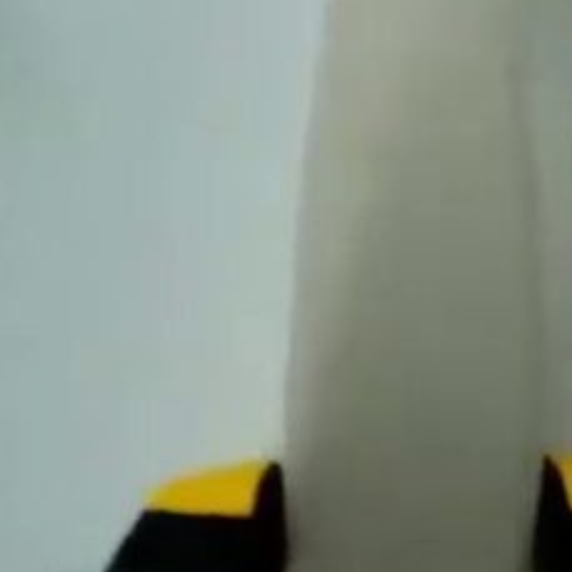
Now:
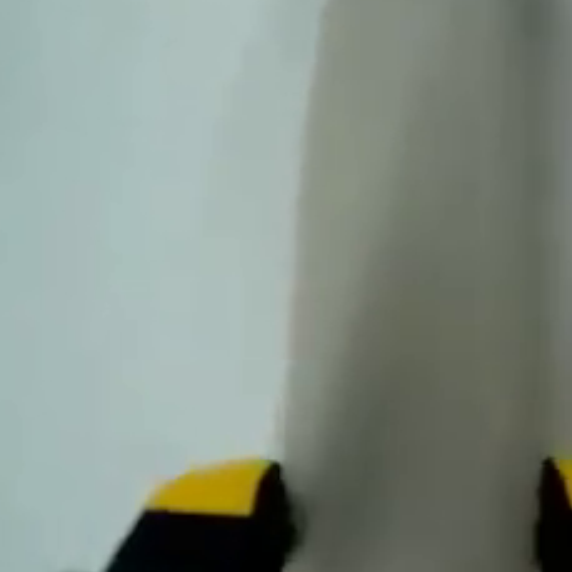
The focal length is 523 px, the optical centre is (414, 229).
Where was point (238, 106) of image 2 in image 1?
[206, 292]
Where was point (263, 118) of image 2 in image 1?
[233, 311]
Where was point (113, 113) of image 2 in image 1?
[76, 279]
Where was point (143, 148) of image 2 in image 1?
[110, 327]
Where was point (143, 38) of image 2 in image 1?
[103, 191]
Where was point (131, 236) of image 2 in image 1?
[105, 422]
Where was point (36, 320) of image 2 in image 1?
[19, 486]
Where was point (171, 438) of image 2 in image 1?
out of view
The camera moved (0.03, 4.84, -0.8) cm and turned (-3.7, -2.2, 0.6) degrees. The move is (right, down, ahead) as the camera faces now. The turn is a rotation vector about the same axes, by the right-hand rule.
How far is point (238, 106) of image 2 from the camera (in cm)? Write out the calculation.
Same point in image 1: (206, 292)
Lens distortion: too large to triangulate
Depth by eye ≈ 15.4 cm
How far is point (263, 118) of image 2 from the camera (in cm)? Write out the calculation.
Same point in image 1: (233, 311)
Lens distortion: too large to triangulate
Depth by eye ≈ 15.2 cm
